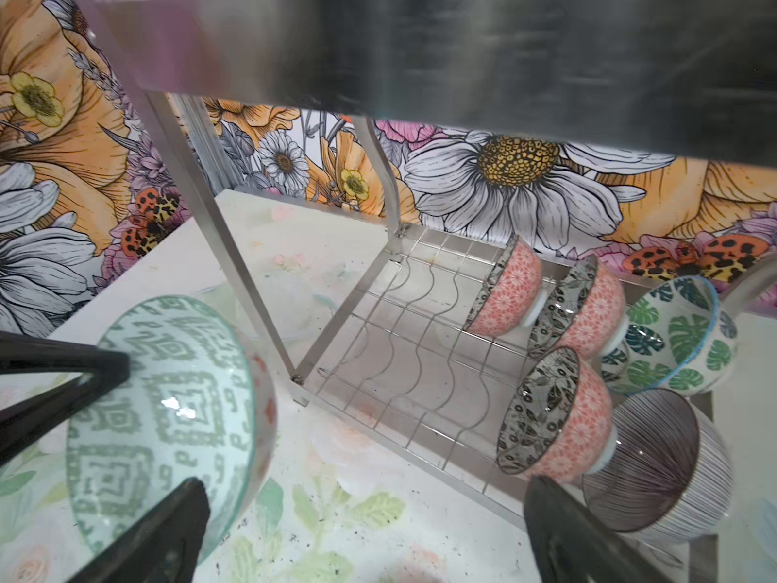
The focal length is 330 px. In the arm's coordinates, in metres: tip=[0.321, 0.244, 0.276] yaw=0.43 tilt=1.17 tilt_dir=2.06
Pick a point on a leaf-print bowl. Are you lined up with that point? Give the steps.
Leaf-print bowl: at (668, 351)
Spot straight below the gripper: (401, 568)
Offset right in the image ≈ 0.293 m
Offset up in the image ≈ 0.164 m
Image right, in the arm's axes = (cos(yaw), sin(yaw)) = (cos(0.43), sin(0.43)) = (0.909, 0.417)
Image up, in the arm's axes = (-sin(yaw), cos(yaw)) = (-0.417, 0.909)
Move = offset right * image right + offset up * image up = 0.293 * (0.909, 0.417) + 0.164 * (-0.417, 0.909) = (0.198, 0.271) m
Target = tip + move = (0.321, 0.244) + (0.198, 0.271) = (0.519, 0.515) m
Distance to move = sqrt(0.198^2 + 0.271^2) = 0.336 m
Lined up (within 0.02 m)? 0.336 >= 0.02, so no
